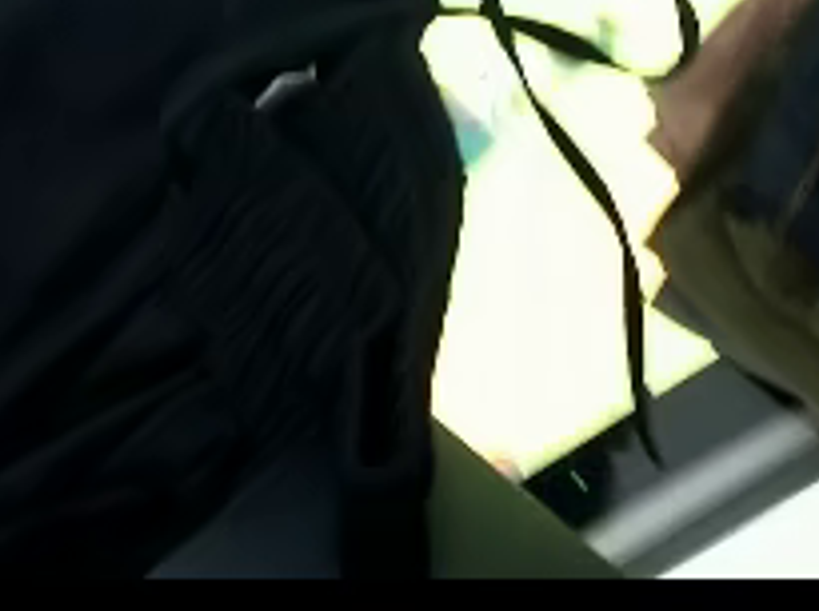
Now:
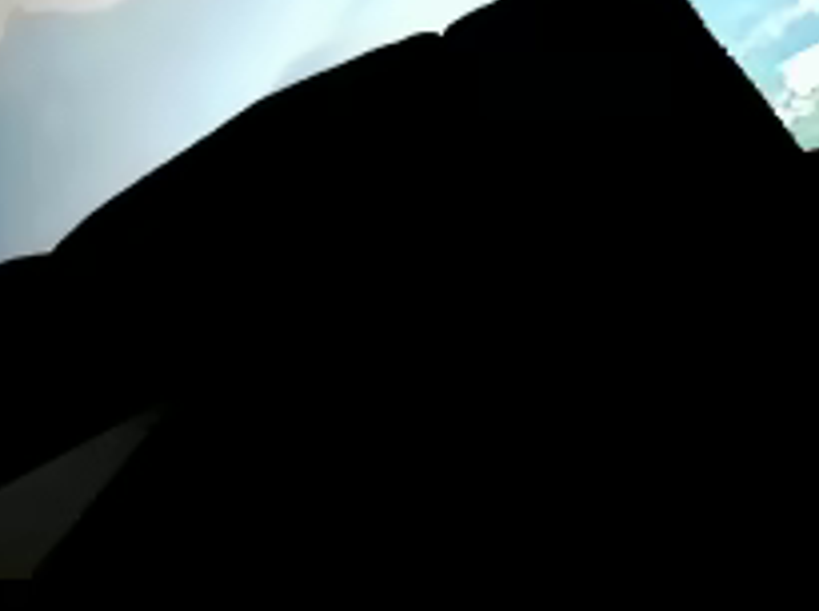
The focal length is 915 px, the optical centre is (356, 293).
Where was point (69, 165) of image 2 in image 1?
out of view
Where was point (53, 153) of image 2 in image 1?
out of view
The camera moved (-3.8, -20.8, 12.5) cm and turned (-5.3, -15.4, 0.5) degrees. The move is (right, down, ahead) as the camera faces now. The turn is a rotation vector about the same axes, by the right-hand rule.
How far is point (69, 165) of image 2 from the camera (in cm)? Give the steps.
Match in image 1: out of view, so can't triangulate
Depth ≈ 36.0 cm
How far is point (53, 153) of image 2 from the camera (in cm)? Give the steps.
Match in image 1: out of view, so can't triangulate
Depth ≈ 36.1 cm
